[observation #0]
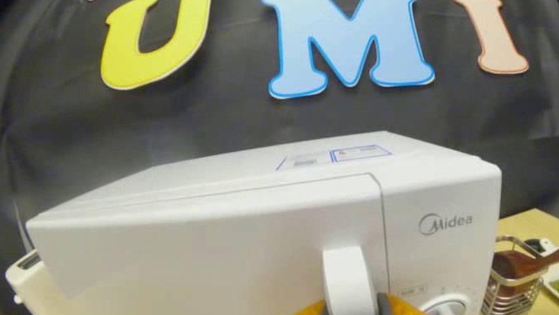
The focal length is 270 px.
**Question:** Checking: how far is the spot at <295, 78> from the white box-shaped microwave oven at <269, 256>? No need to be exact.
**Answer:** 47 cm

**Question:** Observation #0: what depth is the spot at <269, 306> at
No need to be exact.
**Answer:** 14 cm

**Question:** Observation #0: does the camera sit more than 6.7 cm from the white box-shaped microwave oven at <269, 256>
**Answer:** yes

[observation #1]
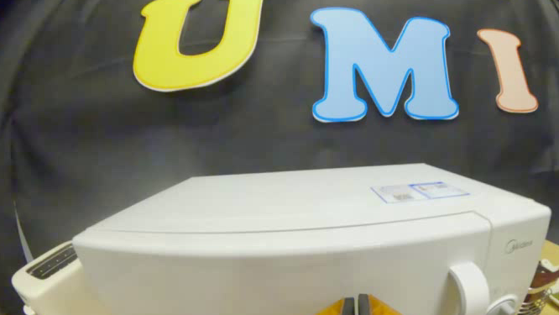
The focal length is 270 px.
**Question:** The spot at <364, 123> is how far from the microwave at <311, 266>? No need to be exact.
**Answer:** 47 cm

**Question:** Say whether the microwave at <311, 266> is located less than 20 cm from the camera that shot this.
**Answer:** yes

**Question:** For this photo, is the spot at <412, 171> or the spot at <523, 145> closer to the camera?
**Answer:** the spot at <412, 171>

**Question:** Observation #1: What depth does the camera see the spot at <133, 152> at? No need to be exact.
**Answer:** 55 cm

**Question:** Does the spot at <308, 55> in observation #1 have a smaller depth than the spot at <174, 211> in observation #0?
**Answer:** no

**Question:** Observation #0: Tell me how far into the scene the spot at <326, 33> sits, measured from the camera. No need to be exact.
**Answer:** 53 cm

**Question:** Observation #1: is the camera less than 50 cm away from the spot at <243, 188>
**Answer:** yes

